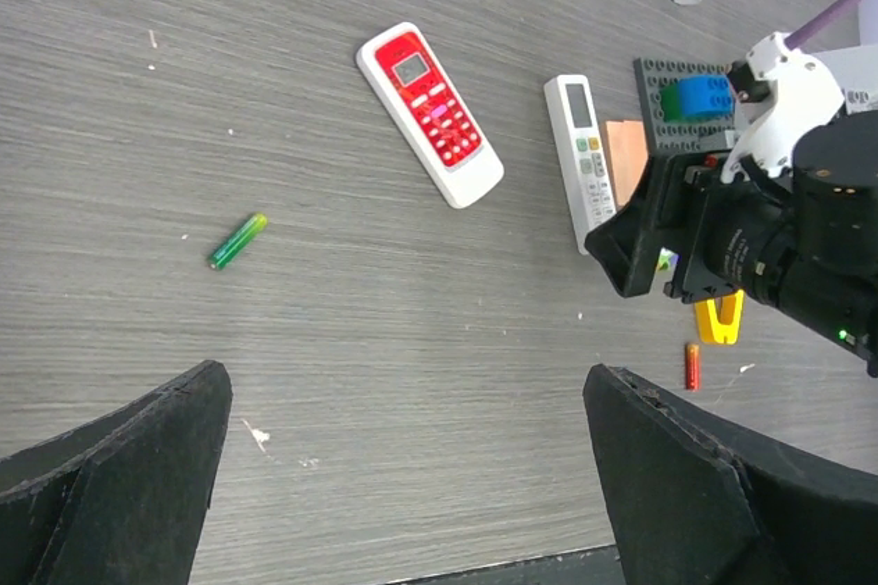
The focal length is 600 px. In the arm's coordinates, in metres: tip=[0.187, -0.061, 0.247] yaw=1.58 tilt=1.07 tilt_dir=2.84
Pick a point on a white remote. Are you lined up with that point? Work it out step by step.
White remote: pixel (406, 75)
Going straight down, the gripper lands at: (222, 370)
Offset right in the picture ~ 0.112 m
Offset up in the picture ~ 0.206 m
Picture right, in the arm's axes = (cos(yaw), sin(yaw)) = (cos(1.58), sin(1.58)) = (-0.009, 1.000)
Picture up, in the arm's axes = (-sin(yaw), cos(yaw)) = (-1.000, -0.009)
Move = offset right * picture right + offset up * picture up = 0.112 * (-0.009, 1.000) + 0.206 * (-1.000, -0.009) = (-0.207, 0.110) m
New position = tip + move = (0.187, -0.061) + (-0.207, 0.110) = (-0.020, 0.049) m
Distance to move = sqrt((-0.207)**2 + 0.110**2) = 0.234 m
Lined up (within 0.02 m)? 0.234 >= 0.02, so no
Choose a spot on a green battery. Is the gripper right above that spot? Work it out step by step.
Green battery: pixel (239, 241)
Going straight down, the gripper lands at: (222, 370)
Offset right in the picture ~ 0.006 m
Offset up in the picture ~ 0.078 m
Picture right, in the arm's axes = (cos(yaw), sin(yaw)) = (cos(1.58), sin(1.58)) = (-0.009, 1.000)
Picture up, in the arm's axes = (-sin(yaw), cos(yaw)) = (-1.000, -0.009)
Move = offset right * picture right + offset up * picture up = 0.006 * (-0.009, 1.000) + 0.078 * (-1.000, -0.009) = (-0.078, 0.005) m
New position = tip + move = (0.187, -0.061) + (-0.078, 0.005) = (0.109, -0.056) m
Distance to move = sqrt((-0.078)**2 + 0.005**2) = 0.078 m
Lined up (within 0.02 m)? 0.078 >= 0.02, so no
